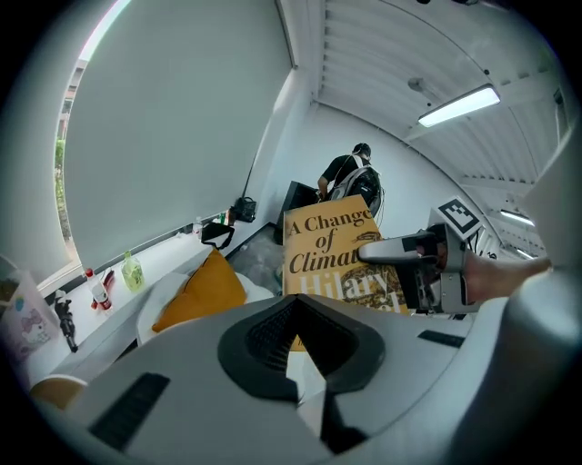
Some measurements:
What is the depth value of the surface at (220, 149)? 3.1 feet
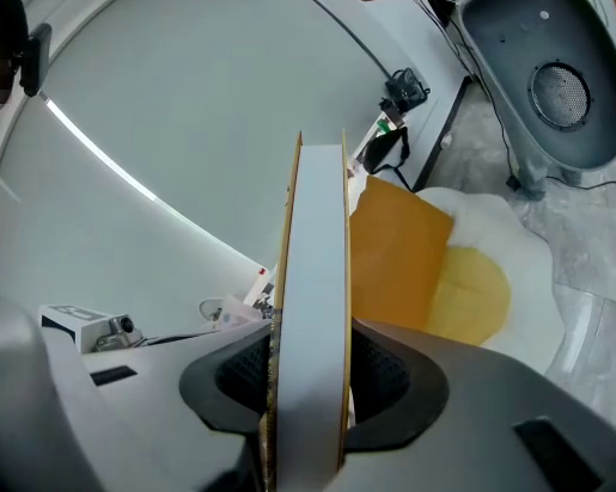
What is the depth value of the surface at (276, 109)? 2.7 feet
